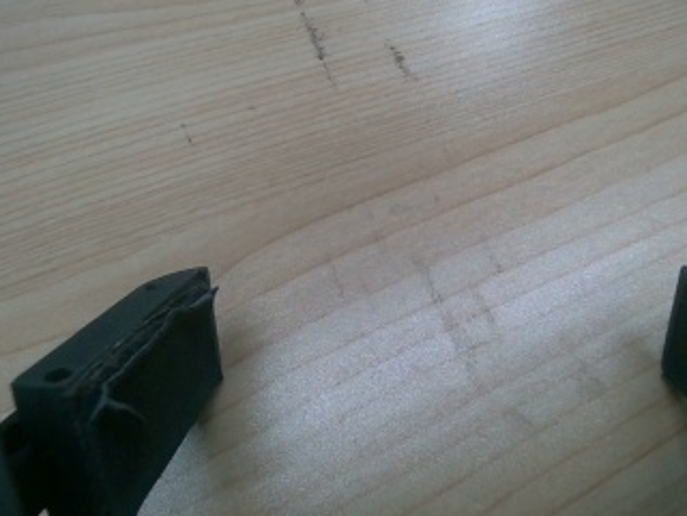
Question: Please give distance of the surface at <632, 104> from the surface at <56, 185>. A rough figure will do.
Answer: ~0.16 meters

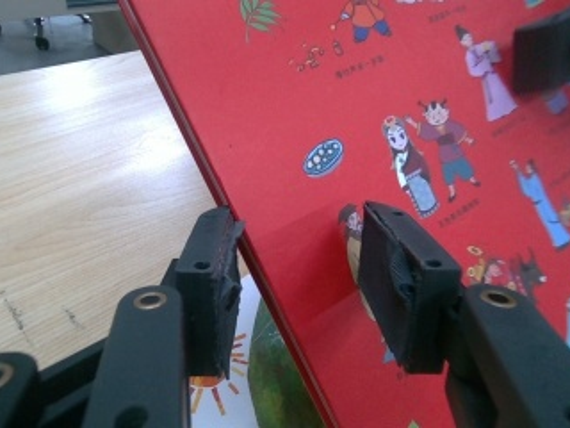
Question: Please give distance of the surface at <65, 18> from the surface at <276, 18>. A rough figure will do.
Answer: ~2.52 meters

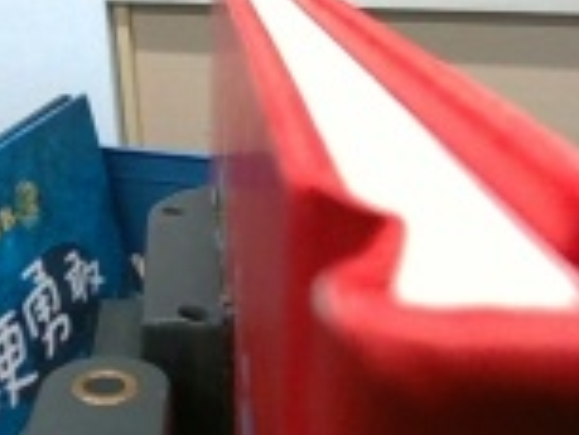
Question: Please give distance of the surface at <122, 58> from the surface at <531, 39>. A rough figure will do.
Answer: ~0.70 meters

